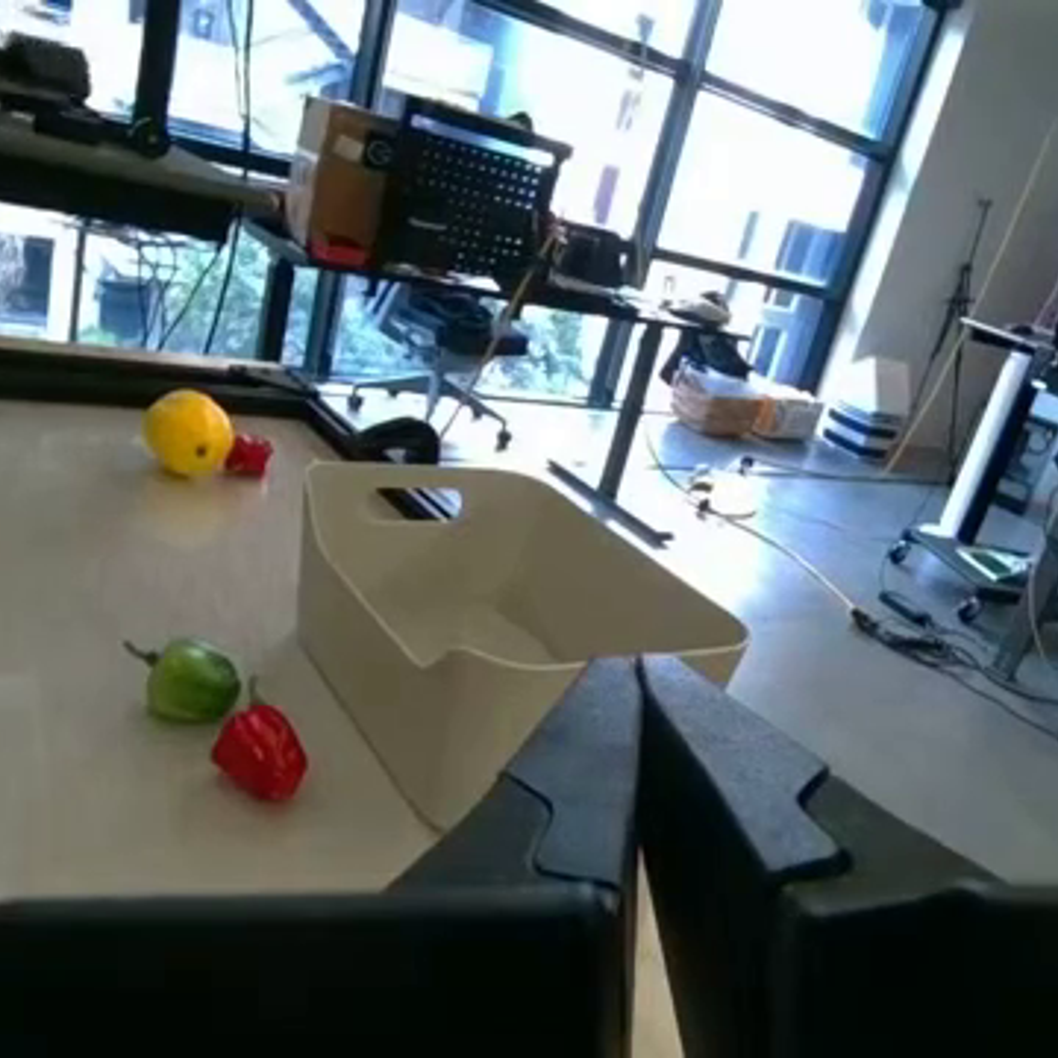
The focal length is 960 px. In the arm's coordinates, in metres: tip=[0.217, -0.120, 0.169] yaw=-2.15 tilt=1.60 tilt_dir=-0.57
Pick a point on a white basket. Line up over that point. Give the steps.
White basket: pixel (465, 606)
Where the gripper would land: below the image
Offset right in the image ≈ -0.018 m
Offset up in the image ≈ 0.390 m
Image right, in the arm's axes = (cos(yaw), sin(yaw)) = (cos(-2.15), sin(-2.15)) = (-0.547, -0.837)
Image up, in the arm's axes = (-sin(yaw), cos(yaw)) = (0.837, -0.547)
Move = offset right × image right + offset up × image up = -0.018 × (-0.547, -0.837) + 0.390 × (0.837, -0.547) = (0.336, -0.198) m
Goal = tip + move = (0.217, -0.120) + (0.336, -0.198) = (0.553, -0.318) m
Distance to move = √(0.336² + (-0.198)²) = 0.390 m
Already lined up (within 0.02 m)? 0.390 ≥ 0.02, so no
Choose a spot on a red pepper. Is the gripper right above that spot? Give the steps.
Red pepper: pixel (257, 747)
Where the gripper would land: below the image
Offset right in the image ≈ -0.080 m
Offset up in the image ≈ 0.203 m
Image right, in the arm's axes = (cos(yaw), sin(yaw)) = (cos(-2.15), sin(-2.15)) = (-0.547, -0.837)
Image up, in the arm's axes = (-sin(yaw), cos(yaw)) = (0.837, -0.547)
Move = offset right × image right + offset up × image up = -0.080 × (-0.547, -0.837) + 0.203 × (0.837, -0.547) = (0.214, -0.044) m
Goal = tip + move = (0.217, -0.120) + (0.214, -0.044) = (0.431, -0.164) m
Distance to move = √(0.214² + (-0.044)²) = 0.218 m
Lined up (within 0.02 m)? 0.218 ≥ 0.02, so no
